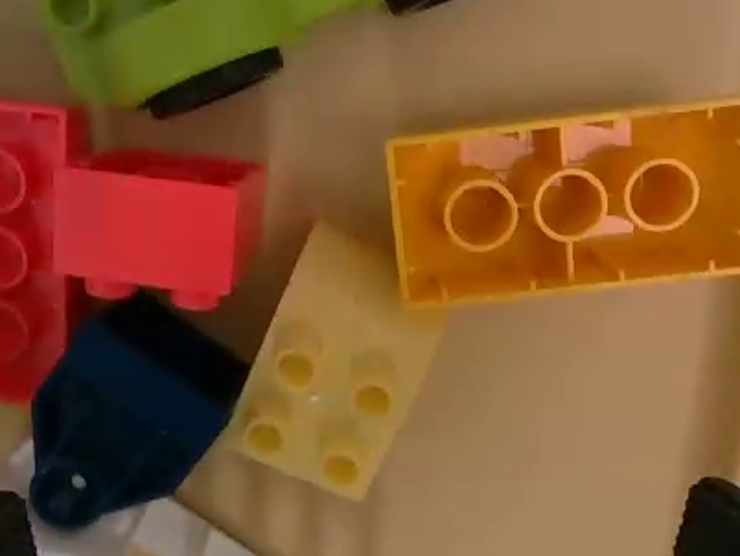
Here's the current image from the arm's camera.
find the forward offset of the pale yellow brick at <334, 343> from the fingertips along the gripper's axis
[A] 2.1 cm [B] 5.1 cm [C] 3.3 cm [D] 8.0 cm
B

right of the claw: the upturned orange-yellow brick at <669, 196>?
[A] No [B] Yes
B

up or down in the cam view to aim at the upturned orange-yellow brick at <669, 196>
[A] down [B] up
B

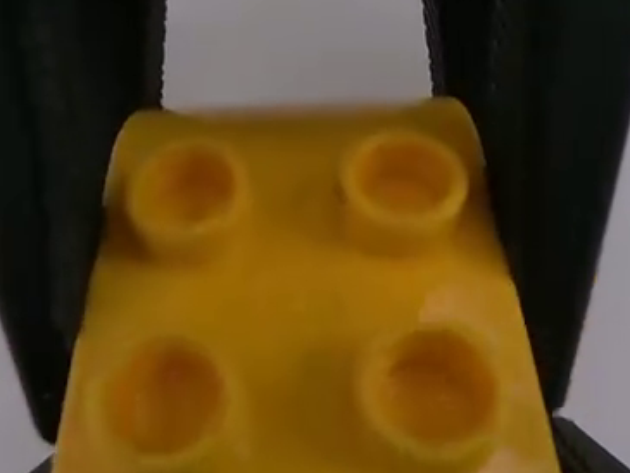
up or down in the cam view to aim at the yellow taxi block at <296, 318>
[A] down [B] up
B

